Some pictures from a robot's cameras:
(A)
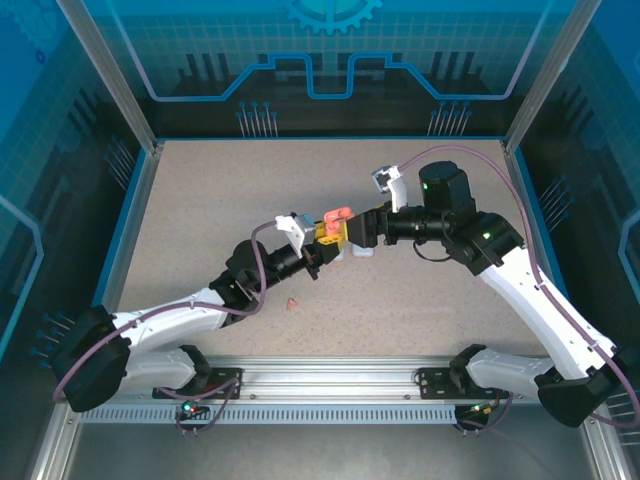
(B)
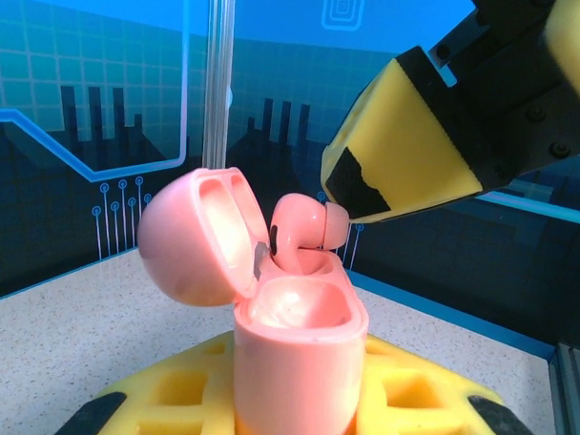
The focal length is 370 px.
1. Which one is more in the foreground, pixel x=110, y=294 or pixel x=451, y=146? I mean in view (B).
pixel x=451, y=146
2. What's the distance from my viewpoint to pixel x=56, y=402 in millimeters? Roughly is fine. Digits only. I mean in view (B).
387
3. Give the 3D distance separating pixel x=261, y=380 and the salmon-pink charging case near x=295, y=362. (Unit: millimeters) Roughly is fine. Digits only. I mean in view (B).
6
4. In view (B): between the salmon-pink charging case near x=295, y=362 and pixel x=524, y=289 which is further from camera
pixel x=524, y=289
